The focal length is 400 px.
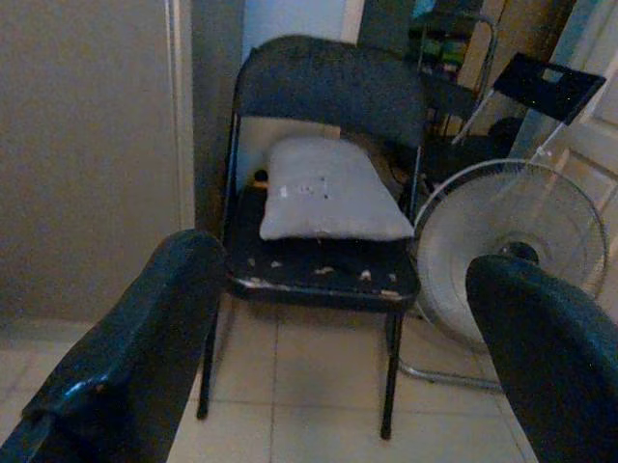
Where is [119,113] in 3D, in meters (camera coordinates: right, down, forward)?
(-0.304, -0.187, 0.617)

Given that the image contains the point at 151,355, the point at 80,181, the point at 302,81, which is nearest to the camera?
the point at 151,355

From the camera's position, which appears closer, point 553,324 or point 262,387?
point 553,324

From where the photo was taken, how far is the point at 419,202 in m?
0.906

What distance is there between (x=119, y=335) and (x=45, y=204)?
77.5 centimetres

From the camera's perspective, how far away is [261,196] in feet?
2.866

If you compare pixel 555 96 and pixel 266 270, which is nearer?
pixel 266 270

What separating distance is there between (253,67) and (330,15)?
0.375m

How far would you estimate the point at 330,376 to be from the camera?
0.928 metres

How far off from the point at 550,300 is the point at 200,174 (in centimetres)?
66.1

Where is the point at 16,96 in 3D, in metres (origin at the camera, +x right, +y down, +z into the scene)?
(-0.444, -0.204, 0.591)

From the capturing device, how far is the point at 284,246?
73.7 centimetres

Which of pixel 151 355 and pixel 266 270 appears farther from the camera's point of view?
pixel 266 270

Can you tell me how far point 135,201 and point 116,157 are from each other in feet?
0.281

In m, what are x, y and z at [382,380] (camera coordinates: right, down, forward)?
(0.167, 0.354, 0.941)

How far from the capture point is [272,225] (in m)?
0.694

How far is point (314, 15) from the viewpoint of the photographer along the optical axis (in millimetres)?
1009

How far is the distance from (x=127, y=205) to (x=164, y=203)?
0.068 metres

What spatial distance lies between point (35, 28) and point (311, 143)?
1.642ft

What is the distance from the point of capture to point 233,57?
2.902 ft

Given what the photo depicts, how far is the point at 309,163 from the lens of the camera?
2.589 ft

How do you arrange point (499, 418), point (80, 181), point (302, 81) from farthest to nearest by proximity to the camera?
1. point (499, 418)
2. point (302, 81)
3. point (80, 181)

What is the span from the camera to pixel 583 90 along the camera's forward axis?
0.953 meters
